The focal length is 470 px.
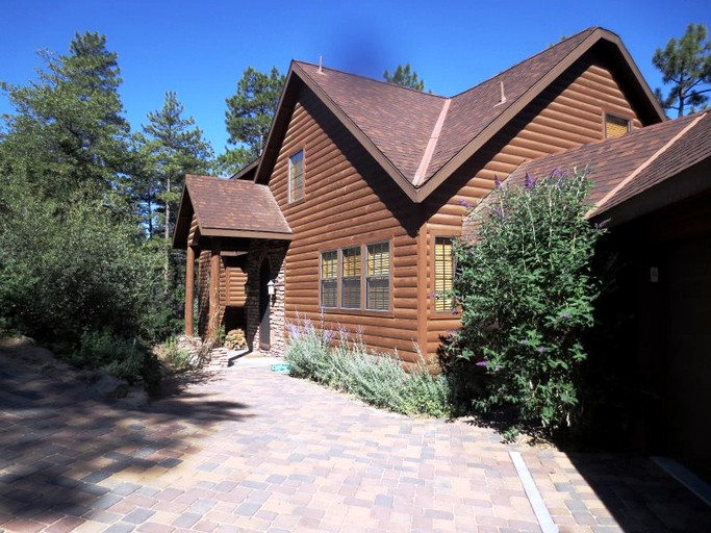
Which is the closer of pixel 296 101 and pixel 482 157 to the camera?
pixel 482 157

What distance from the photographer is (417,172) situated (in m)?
8.42

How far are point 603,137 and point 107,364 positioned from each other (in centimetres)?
1118

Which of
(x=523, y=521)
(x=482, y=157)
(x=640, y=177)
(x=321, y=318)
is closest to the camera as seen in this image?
(x=523, y=521)

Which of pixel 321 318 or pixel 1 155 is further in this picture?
pixel 1 155

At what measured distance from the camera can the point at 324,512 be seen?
3.80m

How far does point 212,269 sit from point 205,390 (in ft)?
14.7

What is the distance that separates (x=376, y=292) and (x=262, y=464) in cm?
504

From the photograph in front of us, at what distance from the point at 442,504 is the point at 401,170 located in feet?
18.4

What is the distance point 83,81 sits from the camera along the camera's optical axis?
3269cm

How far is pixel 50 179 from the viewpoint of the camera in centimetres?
2461

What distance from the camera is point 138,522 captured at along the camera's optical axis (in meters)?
3.47

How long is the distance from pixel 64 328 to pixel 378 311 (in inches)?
224

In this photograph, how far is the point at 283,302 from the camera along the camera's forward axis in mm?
13148

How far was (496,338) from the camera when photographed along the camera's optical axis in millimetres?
5793

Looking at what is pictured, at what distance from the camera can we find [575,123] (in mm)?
10438

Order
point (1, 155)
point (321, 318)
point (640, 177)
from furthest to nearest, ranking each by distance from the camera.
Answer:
1. point (1, 155)
2. point (321, 318)
3. point (640, 177)

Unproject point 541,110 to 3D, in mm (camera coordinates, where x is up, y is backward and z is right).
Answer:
(3239, -9875, 3878)

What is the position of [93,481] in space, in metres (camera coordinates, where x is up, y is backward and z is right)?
(-1.84, -4.06, -2.24)

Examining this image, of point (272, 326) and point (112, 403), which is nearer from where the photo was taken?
point (112, 403)

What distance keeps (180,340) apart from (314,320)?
391 cm

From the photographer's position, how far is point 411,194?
25.6 feet

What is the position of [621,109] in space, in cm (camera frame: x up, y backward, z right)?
(375, -1134, 637)
